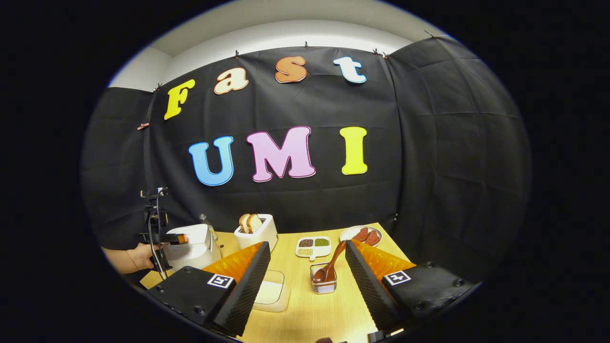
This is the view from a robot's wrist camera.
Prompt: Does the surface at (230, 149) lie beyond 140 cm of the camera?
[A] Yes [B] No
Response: [B]

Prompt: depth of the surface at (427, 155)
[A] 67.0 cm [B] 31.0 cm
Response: [A]

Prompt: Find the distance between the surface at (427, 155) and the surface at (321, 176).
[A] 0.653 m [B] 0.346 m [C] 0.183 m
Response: [A]

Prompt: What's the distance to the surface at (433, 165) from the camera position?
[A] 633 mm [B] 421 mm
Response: [A]

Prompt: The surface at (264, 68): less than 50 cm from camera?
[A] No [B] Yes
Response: [A]

